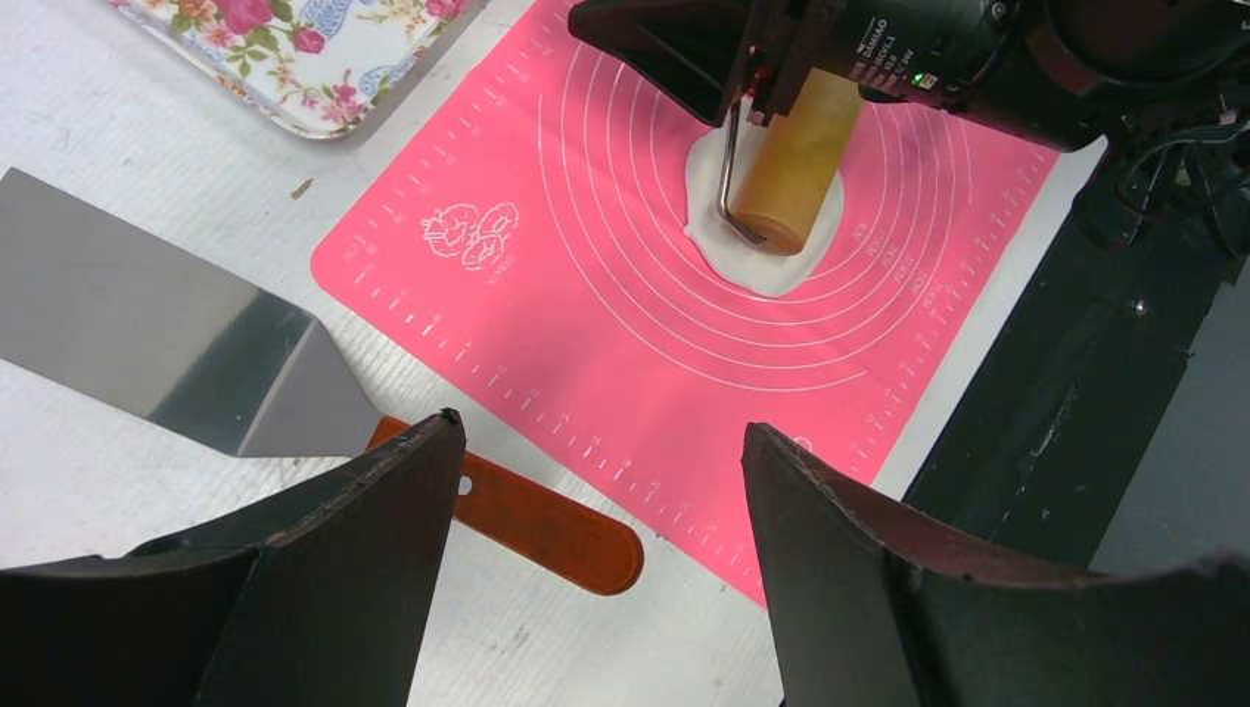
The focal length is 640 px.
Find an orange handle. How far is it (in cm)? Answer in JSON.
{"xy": [535, 522], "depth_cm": 22.7}
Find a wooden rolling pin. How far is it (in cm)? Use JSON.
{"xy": [787, 183], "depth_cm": 31.5}
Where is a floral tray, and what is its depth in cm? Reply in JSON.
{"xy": [310, 58], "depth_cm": 29.2}
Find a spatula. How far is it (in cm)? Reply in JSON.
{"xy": [136, 324], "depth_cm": 26.9}
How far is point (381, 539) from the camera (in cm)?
10.3
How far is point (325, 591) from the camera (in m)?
0.085
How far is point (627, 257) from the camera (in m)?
0.328
